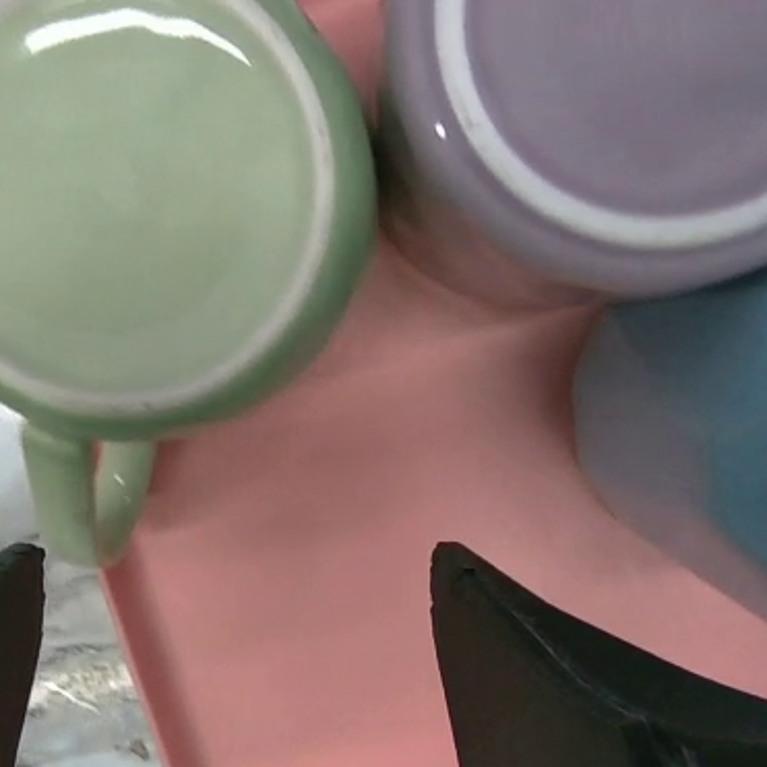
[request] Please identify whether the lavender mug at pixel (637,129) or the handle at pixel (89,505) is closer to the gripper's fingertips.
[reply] handle
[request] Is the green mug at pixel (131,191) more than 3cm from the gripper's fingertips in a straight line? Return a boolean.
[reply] True
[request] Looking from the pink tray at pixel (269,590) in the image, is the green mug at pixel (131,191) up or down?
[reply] up
